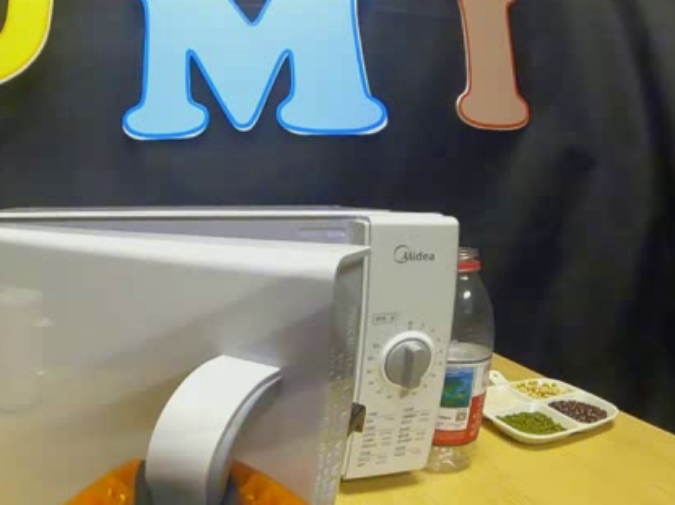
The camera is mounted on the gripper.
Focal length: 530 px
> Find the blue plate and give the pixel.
blue plate not visible
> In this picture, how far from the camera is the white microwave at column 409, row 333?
14.9 inches
